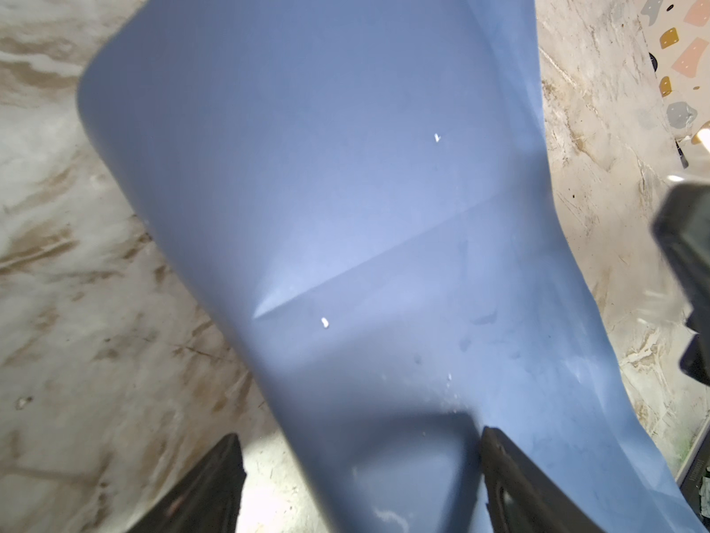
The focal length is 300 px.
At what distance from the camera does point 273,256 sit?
68 millimetres

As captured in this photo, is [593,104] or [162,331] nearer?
[162,331]

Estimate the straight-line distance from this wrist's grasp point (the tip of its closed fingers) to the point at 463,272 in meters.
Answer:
0.062

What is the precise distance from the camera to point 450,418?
3.37 inches

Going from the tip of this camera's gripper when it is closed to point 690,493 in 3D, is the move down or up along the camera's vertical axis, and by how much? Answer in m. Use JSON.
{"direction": "down", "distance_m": 0.158}

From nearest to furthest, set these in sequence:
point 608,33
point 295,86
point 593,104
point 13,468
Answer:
1. point 295,86
2. point 13,468
3. point 593,104
4. point 608,33

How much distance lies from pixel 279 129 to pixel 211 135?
1.5 cm

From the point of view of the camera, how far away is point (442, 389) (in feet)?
0.280

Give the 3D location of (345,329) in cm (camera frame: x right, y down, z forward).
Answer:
(-0.2, 1.5, 7.4)

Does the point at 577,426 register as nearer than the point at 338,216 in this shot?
No

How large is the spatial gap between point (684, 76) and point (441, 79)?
63.4 cm

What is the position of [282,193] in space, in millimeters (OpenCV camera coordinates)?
(-16, -15, 69)

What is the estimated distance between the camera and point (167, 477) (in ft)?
0.377

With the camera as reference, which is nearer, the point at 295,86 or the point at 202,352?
the point at 295,86

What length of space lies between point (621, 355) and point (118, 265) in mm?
388

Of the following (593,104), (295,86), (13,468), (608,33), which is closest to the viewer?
(295,86)

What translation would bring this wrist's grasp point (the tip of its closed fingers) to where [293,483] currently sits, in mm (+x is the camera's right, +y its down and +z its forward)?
(-30, 37, 42)

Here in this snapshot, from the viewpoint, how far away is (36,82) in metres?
0.121

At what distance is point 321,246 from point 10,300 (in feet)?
0.387

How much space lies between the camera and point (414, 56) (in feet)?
0.284

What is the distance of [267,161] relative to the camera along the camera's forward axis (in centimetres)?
6.8

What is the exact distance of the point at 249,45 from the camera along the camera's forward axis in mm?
69

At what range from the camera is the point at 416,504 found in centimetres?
7.6

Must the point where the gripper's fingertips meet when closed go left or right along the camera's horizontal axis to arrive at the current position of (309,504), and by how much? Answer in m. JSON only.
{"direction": "left", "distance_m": 0.023}

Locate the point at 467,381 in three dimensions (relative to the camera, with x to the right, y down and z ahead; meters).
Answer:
(0.035, 0.034, 0.090)

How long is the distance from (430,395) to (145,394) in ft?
0.359

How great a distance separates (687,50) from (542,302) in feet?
2.034
